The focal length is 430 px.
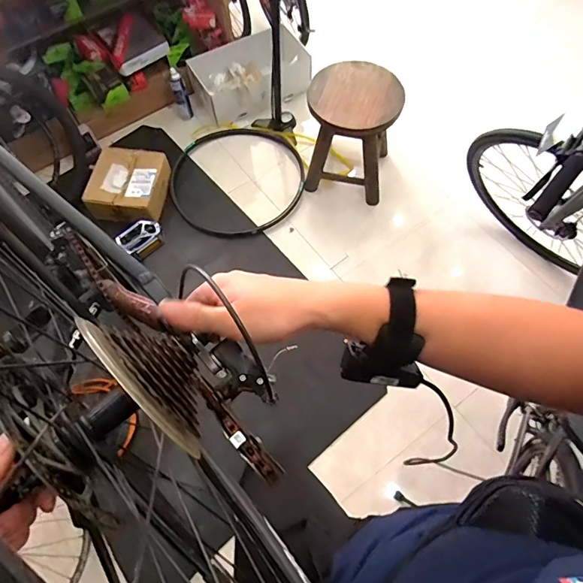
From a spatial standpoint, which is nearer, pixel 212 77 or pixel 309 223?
pixel 309 223

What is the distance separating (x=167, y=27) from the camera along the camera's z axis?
2.070 m

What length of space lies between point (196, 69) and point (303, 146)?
0.644 m

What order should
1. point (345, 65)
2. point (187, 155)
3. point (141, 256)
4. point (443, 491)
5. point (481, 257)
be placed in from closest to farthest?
1. point (141, 256)
2. point (443, 491)
3. point (345, 65)
4. point (481, 257)
5. point (187, 155)

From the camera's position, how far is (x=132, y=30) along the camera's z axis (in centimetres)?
200.4

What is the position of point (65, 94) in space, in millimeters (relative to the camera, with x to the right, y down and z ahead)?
(-1027, -897, 1944)

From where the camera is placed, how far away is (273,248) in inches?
68.04

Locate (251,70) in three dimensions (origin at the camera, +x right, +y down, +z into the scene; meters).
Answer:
(-0.199, -1.096, 2.116)

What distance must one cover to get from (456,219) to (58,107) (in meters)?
1.695

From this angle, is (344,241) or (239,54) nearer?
(344,241)

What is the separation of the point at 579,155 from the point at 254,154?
1864 mm

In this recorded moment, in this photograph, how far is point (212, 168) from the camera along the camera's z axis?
1925 millimetres

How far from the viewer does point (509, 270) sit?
1.753 metres

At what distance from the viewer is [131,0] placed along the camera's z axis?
1.954 m

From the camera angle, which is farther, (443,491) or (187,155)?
(187,155)

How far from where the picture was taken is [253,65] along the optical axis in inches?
83.04

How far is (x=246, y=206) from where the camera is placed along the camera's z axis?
184.3cm

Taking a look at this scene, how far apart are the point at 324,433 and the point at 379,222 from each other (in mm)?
924

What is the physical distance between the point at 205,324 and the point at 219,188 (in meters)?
1.652

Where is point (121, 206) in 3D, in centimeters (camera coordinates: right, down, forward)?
(-67.0, -33.3, 168.1)

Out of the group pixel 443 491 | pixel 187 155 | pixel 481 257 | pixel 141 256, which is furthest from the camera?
pixel 187 155

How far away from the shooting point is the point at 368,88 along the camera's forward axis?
1537mm

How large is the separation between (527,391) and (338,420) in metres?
1.119
